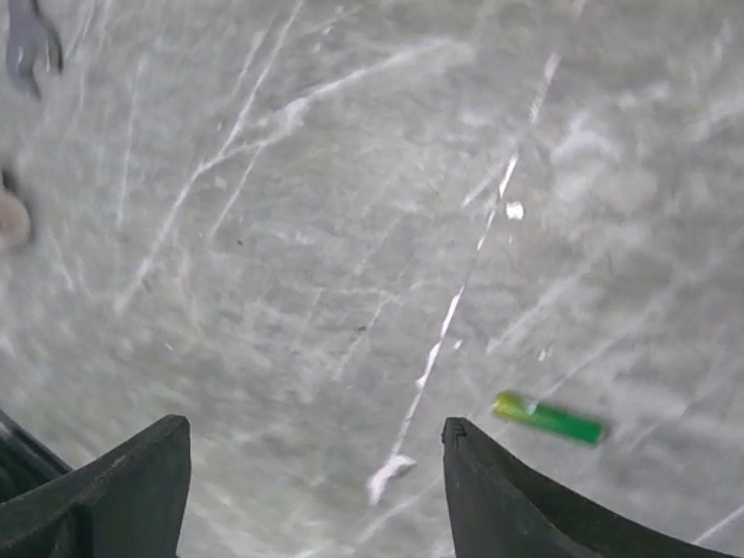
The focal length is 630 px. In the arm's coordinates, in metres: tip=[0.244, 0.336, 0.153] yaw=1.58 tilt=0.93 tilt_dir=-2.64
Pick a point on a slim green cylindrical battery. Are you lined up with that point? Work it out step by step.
Slim green cylindrical battery: at (520, 410)
Going straight down, the gripper lands at: (501, 366)
Gap right in the image ≈ 0.009 m
Gap up in the image ≈ -0.018 m
Image right, in the arm's axes = (cos(yaw), sin(yaw)) = (cos(1.58), sin(1.58)) = (-0.009, 1.000)
Image up, in the arm's axes = (-sin(yaw), cos(yaw)) = (-1.000, -0.009)
Move = gap right × image right + gap up × image up = 0.009 × (-0.009, 1.000) + (-0.018) × (-1.000, -0.009) = (0.018, 0.009) m
Goal = tip + move = (0.244, 0.336) + (0.018, 0.009) = (0.262, 0.345) m
Length of the move = √(0.018² + 0.009²) = 0.02012 m
Lined up (within 0.02 m)? 0.02012 ≥ 0.02, so no
